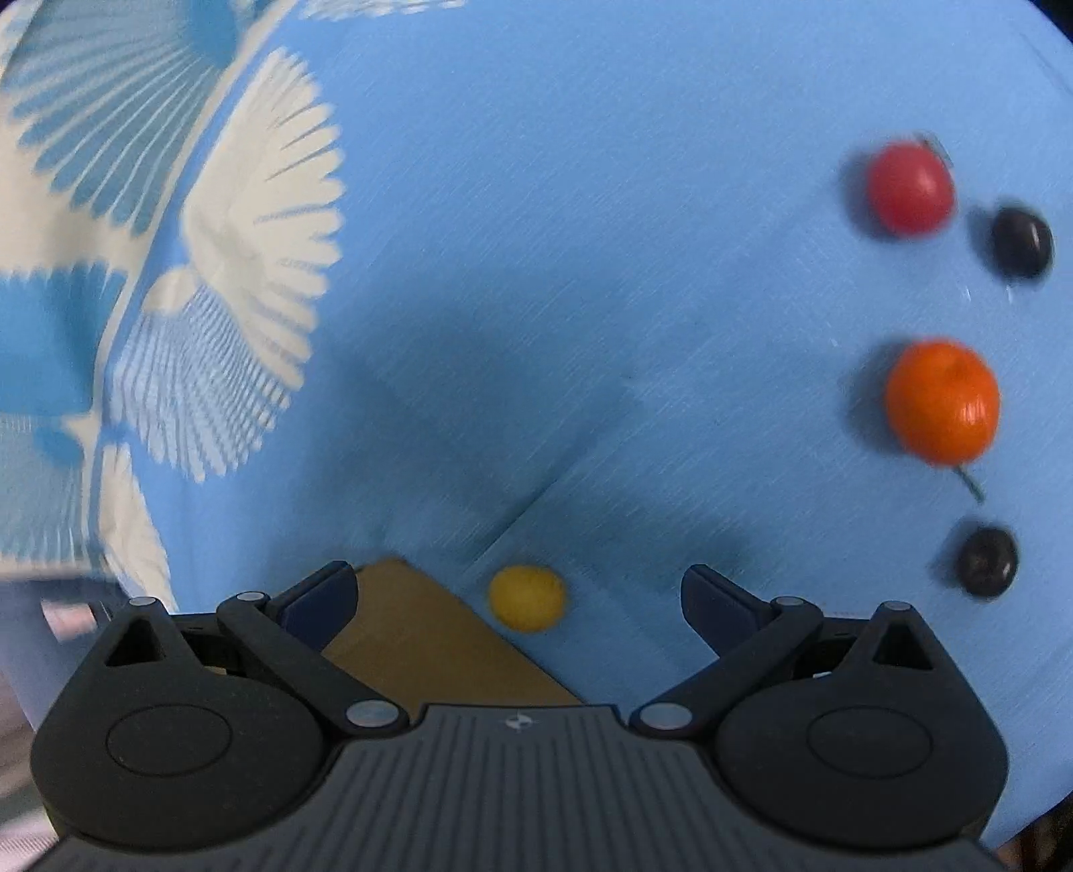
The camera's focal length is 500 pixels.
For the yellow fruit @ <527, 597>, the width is 1.2 inches.
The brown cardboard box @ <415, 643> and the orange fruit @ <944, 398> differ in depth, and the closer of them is the orange fruit.
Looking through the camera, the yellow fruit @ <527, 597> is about 7.0 inches away.
